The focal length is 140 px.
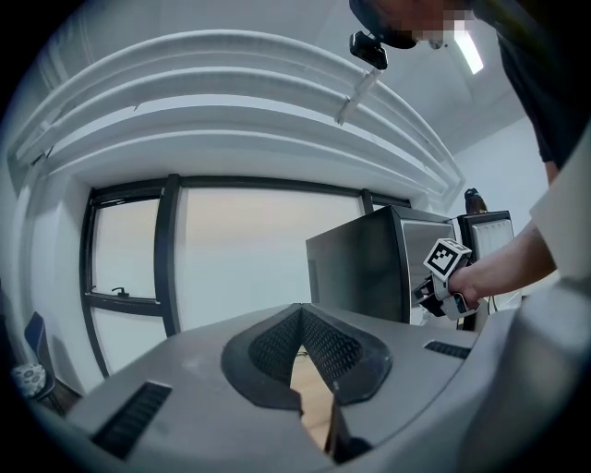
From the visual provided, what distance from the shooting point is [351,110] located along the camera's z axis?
0.636 m

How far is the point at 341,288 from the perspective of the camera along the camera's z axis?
30.7 cm

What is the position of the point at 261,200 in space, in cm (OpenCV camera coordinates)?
(-27.1, -26.4, 100.2)

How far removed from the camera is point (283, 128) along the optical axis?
803 mm

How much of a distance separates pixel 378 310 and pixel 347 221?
110.2cm

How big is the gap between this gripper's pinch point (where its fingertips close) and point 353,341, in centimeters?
5.4

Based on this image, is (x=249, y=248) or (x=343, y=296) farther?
(x=249, y=248)

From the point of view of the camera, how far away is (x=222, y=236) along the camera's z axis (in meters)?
0.861

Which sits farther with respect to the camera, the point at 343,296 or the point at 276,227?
the point at 276,227

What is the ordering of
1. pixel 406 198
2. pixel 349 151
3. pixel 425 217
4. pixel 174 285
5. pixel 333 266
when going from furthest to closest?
pixel 406 198 → pixel 349 151 → pixel 174 285 → pixel 333 266 → pixel 425 217

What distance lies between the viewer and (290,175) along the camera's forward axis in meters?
1.021

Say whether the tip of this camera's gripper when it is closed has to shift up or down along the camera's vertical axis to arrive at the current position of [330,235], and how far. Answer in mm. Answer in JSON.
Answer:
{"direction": "up", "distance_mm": 54}

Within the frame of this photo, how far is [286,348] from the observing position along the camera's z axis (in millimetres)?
84

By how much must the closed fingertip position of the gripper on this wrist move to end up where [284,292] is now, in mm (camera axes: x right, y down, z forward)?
(-99, 337, 802)

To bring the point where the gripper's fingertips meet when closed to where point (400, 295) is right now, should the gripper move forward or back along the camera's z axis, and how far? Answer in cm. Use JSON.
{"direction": "forward", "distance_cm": 6.1}

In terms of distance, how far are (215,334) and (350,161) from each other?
1.207 meters

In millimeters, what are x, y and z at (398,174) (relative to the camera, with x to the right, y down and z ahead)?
(1071, -657, 1235)

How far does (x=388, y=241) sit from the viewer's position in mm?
193

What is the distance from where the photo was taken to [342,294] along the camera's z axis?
30.2 cm

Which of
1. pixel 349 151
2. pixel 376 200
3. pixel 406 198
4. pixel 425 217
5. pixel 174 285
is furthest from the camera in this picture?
pixel 406 198

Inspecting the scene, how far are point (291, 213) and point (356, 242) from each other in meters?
0.835

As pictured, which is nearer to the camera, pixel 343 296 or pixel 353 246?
pixel 353 246

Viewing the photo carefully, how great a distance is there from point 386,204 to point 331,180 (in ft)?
2.595

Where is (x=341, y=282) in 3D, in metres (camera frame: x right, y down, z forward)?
(0.099, 0.108, 0.306)

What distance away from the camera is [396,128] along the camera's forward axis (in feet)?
2.529

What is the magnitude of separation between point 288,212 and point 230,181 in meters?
0.488

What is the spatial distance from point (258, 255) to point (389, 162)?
4.897ft
